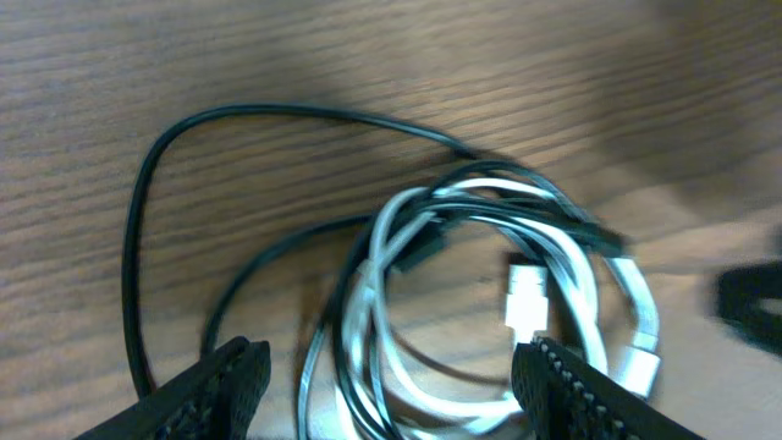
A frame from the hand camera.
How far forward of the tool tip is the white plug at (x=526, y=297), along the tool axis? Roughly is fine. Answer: About 7 cm.
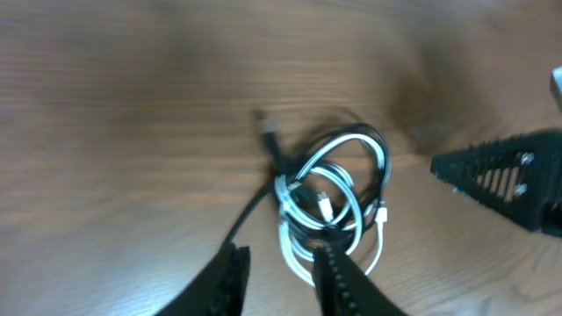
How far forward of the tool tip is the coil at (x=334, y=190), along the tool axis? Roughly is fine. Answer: About 17 cm.
